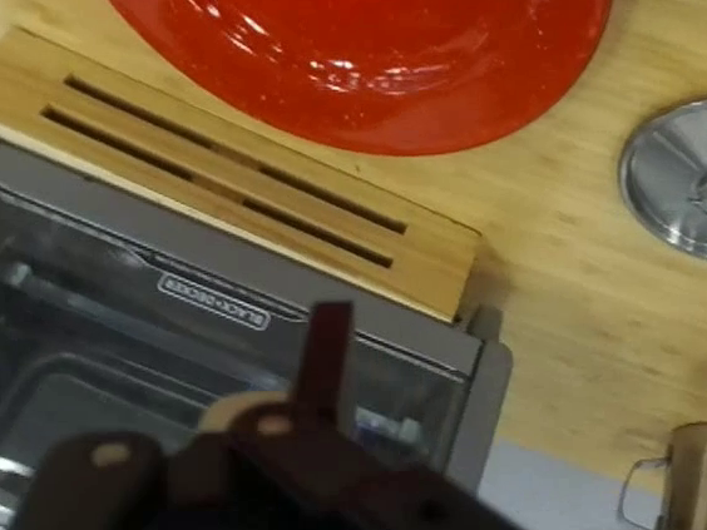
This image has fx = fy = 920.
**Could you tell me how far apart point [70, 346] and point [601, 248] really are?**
Somewhere around 40.0 centimeters.

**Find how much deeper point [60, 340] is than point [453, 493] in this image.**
Close to 60.4 centimeters.

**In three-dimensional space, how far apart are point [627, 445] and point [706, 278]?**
About 23.1 centimeters, straight-line.

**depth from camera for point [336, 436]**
It's about 11.6 centimeters away.

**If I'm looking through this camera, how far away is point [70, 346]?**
The camera is 70.3 centimeters from point [70, 346].

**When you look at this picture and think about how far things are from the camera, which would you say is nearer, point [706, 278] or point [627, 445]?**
Point [706, 278], I think.

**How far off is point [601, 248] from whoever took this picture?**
It's 51.8 centimeters away.

